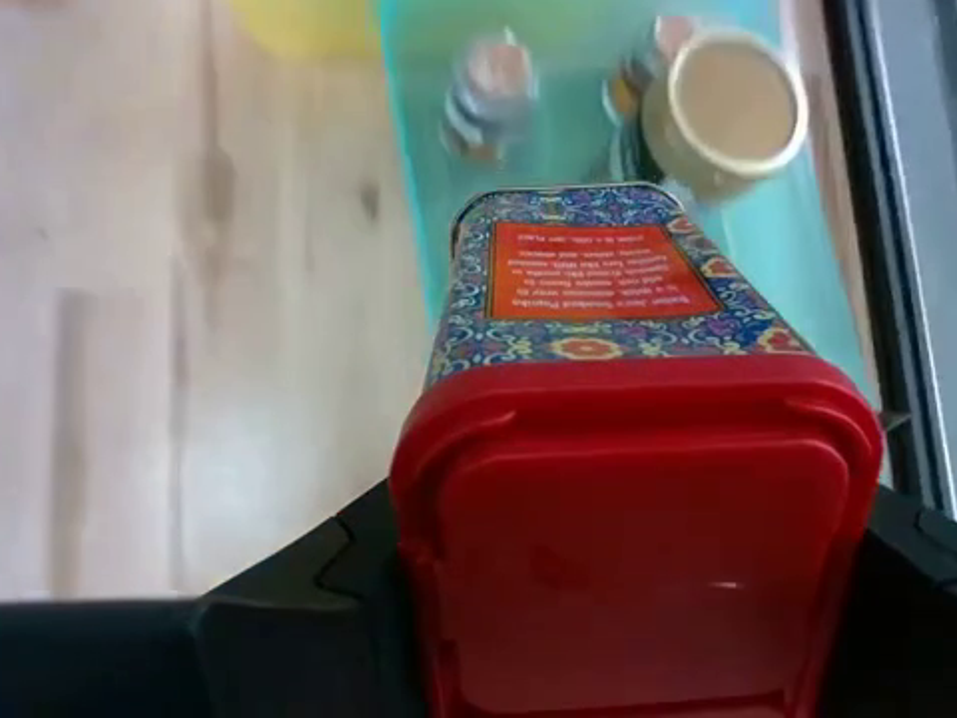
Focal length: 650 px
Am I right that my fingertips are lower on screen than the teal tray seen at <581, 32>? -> yes
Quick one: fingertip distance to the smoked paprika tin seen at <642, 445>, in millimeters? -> 49
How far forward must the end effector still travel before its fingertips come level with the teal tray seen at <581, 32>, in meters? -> 0.292
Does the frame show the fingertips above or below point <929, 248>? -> below
